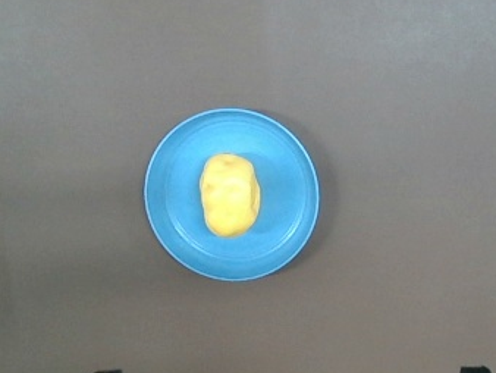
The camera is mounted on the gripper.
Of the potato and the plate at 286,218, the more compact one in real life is the potato.
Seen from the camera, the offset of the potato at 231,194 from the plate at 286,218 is 0.056 meters to the left, 0.029 meters up and 0.049 meters back.
